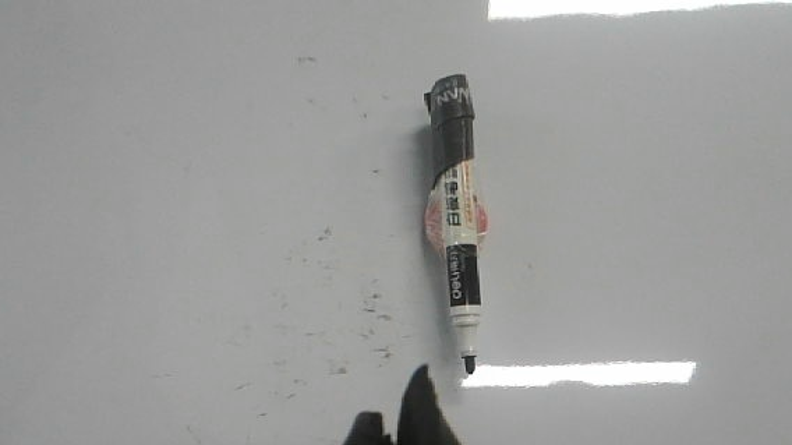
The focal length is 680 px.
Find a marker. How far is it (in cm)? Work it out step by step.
Location: (455, 205)
Endpoints: (440, 80), (472, 371)
Size in pixels = √((472 - 440)² + (371 - 80)²) = 293 px
Physical size ≈ 13.5 cm
Distance = focal length · physical size / size in pixels = 680 · 13.5 / 293 = 31.3 cm
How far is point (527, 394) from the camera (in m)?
0.322
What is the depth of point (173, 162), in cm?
34.4
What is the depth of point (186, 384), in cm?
32.6
